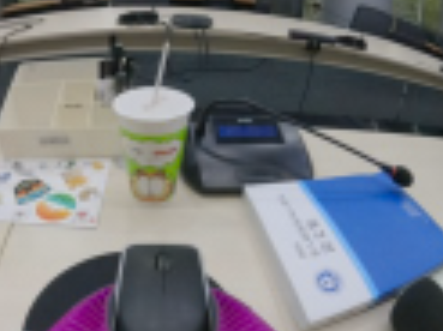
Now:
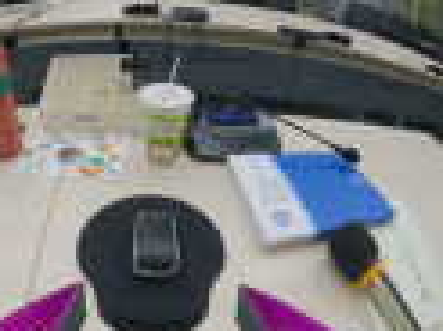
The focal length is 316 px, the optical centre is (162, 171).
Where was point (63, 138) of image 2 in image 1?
[25, 167]
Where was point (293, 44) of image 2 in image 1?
[305, 50]
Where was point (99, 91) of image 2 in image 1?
[70, 105]
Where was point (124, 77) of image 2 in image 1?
[103, 85]
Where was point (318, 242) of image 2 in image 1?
[377, 310]
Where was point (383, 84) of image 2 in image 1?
[398, 91]
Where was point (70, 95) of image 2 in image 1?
[35, 110]
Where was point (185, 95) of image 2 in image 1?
[180, 101]
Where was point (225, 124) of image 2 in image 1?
[238, 142]
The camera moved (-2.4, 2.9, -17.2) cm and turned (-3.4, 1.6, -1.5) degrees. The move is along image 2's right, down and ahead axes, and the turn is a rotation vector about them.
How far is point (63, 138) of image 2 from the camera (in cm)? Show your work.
Match in image 1: (25, 167)
Lens distortion: too large to triangulate
Depth by eye ≈ 63.9 cm
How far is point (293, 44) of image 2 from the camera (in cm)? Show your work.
Match in image 1: (305, 50)
Lens distortion: too large to triangulate
Depth by eye ≈ 156.9 cm
